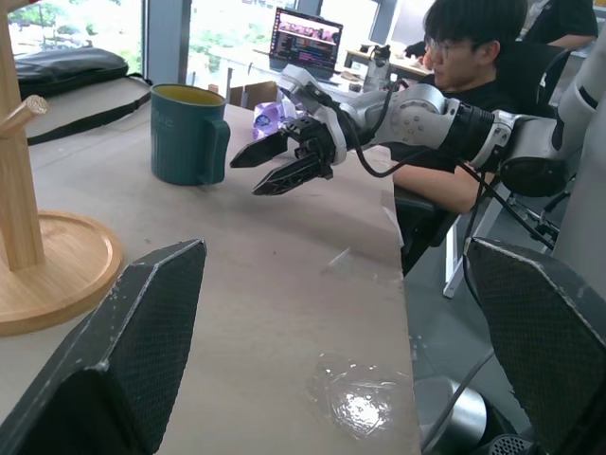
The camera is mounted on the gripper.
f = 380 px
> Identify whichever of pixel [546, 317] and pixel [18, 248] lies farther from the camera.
pixel [18, 248]
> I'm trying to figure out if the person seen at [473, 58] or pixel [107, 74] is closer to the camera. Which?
pixel [107, 74]
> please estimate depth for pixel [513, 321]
7.8 cm
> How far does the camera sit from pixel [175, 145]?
39.5 cm
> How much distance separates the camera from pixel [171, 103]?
37.2 cm
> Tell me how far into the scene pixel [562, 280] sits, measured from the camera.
7.0 cm
